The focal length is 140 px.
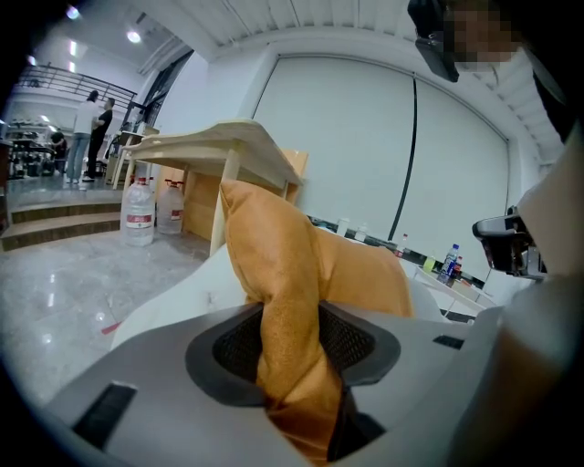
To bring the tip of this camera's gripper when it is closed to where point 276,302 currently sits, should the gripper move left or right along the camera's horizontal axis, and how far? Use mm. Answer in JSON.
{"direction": "left", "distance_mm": 19}

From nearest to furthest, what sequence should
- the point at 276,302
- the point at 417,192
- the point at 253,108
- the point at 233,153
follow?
the point at 276,302, the point at 233,153, the point at 417,192, the point at 253,108

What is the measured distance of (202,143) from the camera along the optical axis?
1.379ft

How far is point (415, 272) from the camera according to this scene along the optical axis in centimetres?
59.9

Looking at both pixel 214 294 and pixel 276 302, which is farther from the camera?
pixel 214 294

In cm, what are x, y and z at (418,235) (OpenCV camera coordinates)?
(118.2, 1.7, 101.8)

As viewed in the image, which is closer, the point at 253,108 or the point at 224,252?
the point at 224,252

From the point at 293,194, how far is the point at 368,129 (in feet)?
3.24

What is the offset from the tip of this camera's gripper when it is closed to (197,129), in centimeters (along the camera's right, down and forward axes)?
(-33.4, -41.4, 24.3)

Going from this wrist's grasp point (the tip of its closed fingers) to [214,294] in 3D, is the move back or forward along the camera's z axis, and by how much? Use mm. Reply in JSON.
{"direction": "forward", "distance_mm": 65}

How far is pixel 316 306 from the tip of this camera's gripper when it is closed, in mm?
15

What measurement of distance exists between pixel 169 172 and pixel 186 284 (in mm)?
1883

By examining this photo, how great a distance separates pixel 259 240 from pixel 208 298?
13.9 centimetres

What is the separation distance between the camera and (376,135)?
1004mm

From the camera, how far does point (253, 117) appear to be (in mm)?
1290

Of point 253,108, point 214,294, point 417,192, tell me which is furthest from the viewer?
point 253,108

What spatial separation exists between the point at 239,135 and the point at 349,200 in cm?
105.8

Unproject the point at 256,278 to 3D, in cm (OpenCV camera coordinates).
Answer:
(-2.8, 3.5, 10.4)

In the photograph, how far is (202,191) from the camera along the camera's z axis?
1.25m

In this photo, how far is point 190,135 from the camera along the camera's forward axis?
373 mm

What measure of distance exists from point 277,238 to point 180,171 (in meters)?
1.76

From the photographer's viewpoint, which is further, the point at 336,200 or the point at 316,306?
the point at 336,200

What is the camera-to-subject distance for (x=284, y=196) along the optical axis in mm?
968

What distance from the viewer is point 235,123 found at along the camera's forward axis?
0.927 ft

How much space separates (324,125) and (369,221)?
101.7 cm

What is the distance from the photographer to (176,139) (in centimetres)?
40.7

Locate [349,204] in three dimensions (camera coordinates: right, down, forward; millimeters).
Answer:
(513, -262, 1169)
